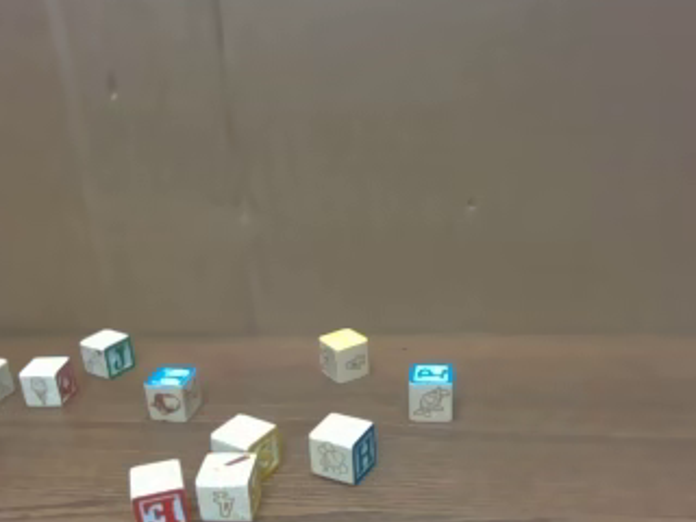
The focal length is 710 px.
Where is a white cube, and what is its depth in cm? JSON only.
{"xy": [344, 433], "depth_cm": 43.3}
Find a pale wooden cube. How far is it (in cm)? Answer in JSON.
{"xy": [229, 481], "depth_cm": 39.7}
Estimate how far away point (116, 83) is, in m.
0.568
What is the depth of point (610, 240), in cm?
55.7
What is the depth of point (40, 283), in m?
0.669
